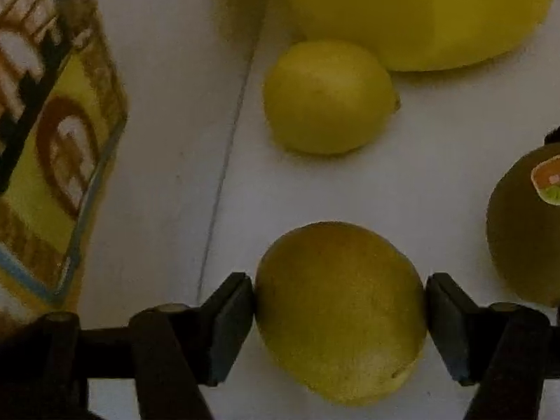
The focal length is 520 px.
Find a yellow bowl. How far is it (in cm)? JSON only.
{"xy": [448, 4], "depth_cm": 23.3}
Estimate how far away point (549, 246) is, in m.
0.155
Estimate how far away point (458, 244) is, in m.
0.209
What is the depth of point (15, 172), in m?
0.102
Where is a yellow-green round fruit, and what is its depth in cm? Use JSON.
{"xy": [339, 299], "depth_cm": 14.2}
